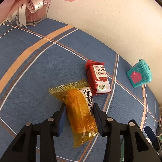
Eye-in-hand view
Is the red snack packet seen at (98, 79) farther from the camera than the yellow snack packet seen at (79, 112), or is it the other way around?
The red snack packet.
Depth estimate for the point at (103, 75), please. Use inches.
Approximately 6.6 inches.
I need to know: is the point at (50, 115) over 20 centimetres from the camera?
No.
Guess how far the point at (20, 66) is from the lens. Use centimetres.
Approximately 12.7 centimetres.
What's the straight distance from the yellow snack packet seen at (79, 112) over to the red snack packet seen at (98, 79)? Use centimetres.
Approximately 8.4 centimetres.
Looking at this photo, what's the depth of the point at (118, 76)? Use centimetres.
Approximately 22.3 centimetres.
